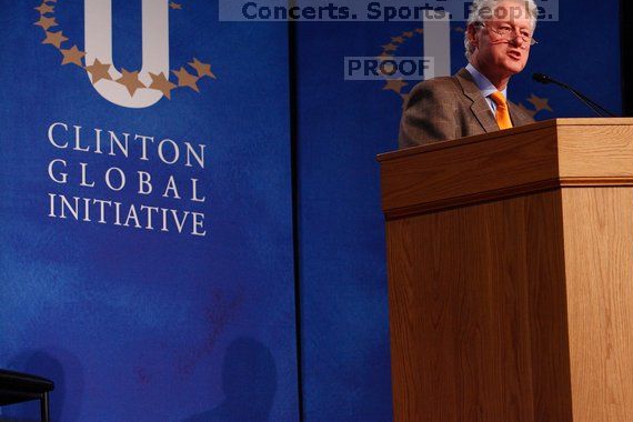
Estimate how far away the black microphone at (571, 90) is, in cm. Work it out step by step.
Edge pixels: (533, 73), (614, 116)
Physical size across the line of sight ≈ 24.4 cm
Size in pixels = √((614 - 533)² + (116 - 73)²) = 92 px
Focal length ≈ 2570 px
Distance = focal length · physical size / size in pixels = 2570 · 24.4 / 92 = 681.6 cm
